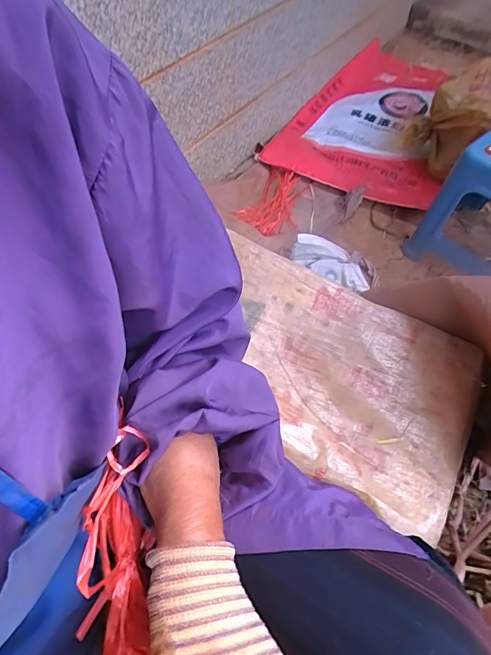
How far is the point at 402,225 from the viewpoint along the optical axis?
43.59 inches

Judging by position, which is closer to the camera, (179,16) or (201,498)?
(201,498)

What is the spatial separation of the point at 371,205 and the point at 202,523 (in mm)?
1063

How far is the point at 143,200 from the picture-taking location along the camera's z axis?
22.4 centimetres

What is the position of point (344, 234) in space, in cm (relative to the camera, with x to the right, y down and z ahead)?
(25.9, -24.3, 111.2)

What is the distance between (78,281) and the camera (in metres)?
0.210

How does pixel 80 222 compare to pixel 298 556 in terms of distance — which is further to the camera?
pixel 298 556

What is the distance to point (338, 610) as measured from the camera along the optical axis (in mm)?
262

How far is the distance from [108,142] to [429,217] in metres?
0.972

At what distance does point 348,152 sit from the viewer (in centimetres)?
119.9

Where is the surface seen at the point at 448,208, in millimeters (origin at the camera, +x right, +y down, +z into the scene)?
(449, -262, 934)

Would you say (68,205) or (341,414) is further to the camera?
(341,414)

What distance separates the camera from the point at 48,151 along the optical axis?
176 mm

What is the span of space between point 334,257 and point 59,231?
86.7cm

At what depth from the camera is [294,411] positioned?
0.586 m

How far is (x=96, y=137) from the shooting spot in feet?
0.639

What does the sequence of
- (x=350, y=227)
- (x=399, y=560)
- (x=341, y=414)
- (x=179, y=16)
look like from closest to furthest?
(x=399, y=560) < (x=341, y=414) < (x=179, y=16) < (x=350, y=227)

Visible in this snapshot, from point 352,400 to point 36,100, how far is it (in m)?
0.539

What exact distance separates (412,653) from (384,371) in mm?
417

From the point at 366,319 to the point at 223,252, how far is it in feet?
1.447

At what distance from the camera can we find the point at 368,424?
58.5 cm

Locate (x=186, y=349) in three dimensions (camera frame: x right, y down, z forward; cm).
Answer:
(-4.9, 1.8, 34.9)

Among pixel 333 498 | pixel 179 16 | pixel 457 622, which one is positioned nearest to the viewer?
pixel 457 622
